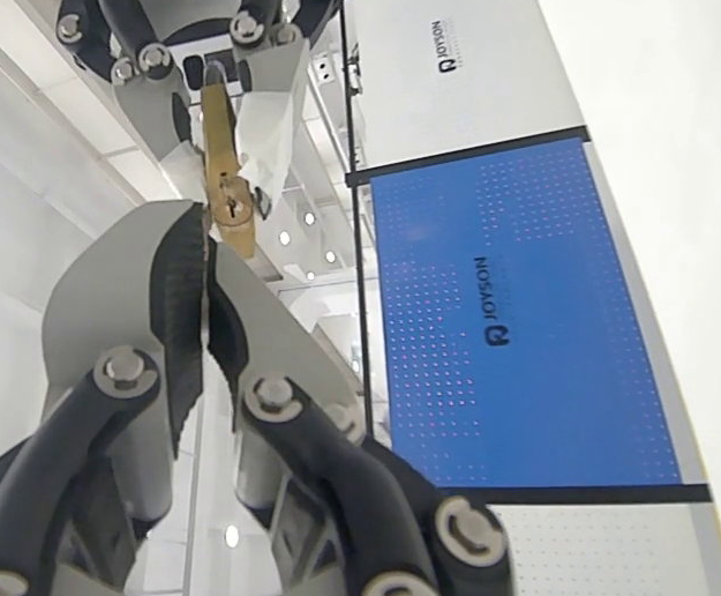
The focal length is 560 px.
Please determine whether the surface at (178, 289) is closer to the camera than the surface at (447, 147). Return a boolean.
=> True
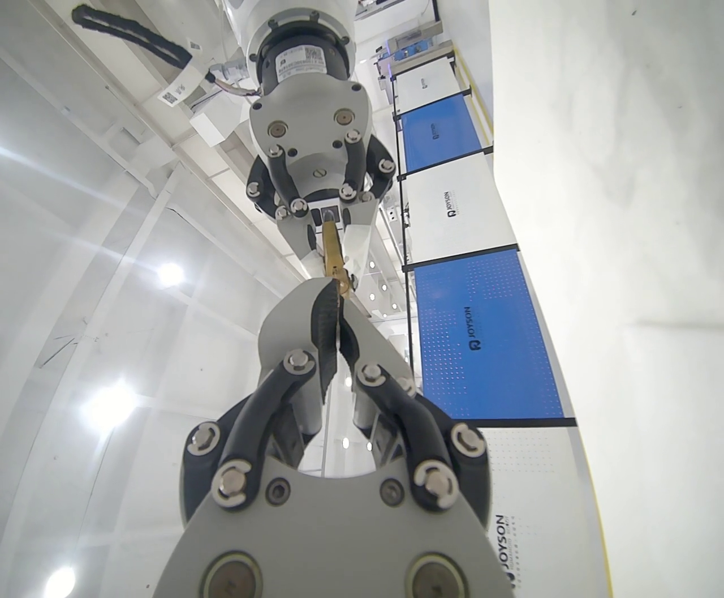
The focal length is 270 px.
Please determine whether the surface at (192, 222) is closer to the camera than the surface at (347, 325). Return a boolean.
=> False
